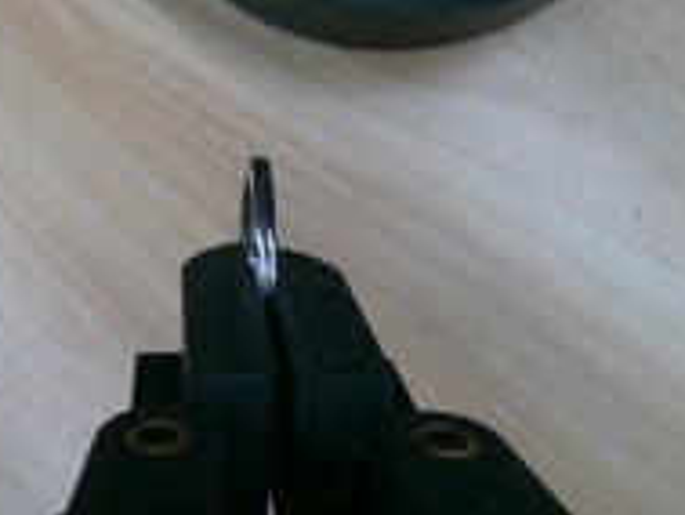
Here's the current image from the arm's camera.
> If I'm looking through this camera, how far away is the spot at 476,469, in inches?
2.9 inches
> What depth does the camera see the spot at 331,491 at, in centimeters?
8.1 centimeters
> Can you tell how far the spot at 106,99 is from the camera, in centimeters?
20.6 centimeters
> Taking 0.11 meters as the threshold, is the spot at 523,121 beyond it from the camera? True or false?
True
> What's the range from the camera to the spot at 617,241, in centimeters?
22.1 centimeters
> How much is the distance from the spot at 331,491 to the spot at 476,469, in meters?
0.016 meters
